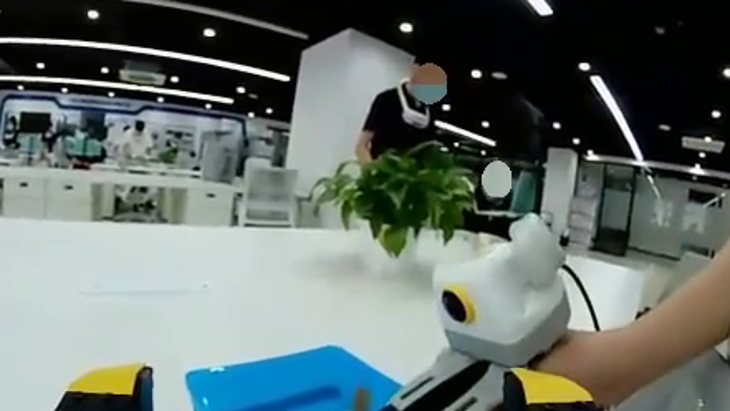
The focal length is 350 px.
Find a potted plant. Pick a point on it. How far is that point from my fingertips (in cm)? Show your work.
Where the fingertips would meet: at (342, 368), depth ≈ 11.6 cm
Potted plant: at (417, 189), depth ≈ 76.1 cm
Forward = object depth - fingertip depth = 76.1 - 11.6 = 64.5 cm
Right of the fingertips ≈ 18.6 cm
Down from the fingertips ≈ -9.1 cm
Total distance = √(forward² + right² + down²) = √(64.5² + 18.6² + (-9.1)²) = 67.7 cm
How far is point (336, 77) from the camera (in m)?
3.48
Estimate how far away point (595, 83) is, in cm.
292.0
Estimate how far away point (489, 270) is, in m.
0.17
